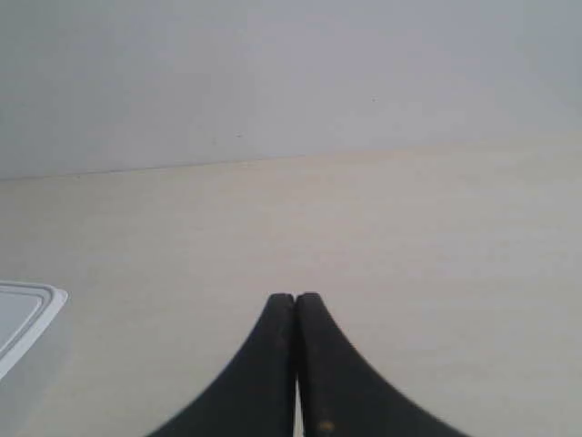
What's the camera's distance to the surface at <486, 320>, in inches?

14.8

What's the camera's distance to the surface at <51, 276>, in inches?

19.7

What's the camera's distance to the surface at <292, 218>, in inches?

21.8

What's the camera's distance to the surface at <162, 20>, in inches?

24.7

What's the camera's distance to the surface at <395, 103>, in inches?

26.5

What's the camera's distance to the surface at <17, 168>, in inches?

30.2

